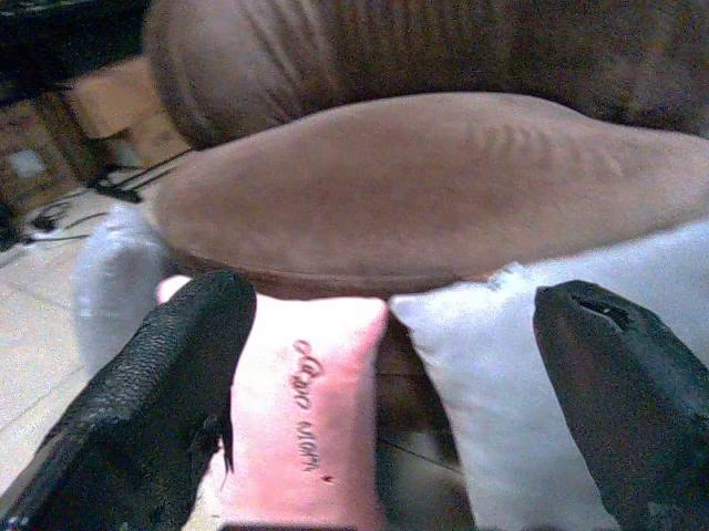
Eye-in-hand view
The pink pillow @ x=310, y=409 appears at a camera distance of 41 centimeters.
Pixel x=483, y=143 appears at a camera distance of 52 centimeters.
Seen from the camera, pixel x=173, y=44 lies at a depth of 75 centimeters.
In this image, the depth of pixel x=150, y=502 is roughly 6 centimeters.
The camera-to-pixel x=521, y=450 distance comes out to 36 centimeters.
